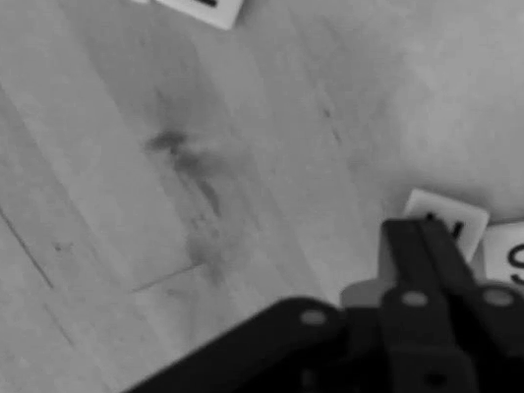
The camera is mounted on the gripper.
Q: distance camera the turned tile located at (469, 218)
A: Close to 17 cm.
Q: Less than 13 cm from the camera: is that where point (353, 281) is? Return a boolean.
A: false
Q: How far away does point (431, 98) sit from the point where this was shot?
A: Around 16 cm.
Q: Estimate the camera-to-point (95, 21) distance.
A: Around 16 cm.
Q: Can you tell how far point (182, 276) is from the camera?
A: Roughly 18 cm from the viewpoint.
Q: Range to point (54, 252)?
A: Estimated at 19 cm.
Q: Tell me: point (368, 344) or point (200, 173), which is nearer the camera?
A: point (368, 344)
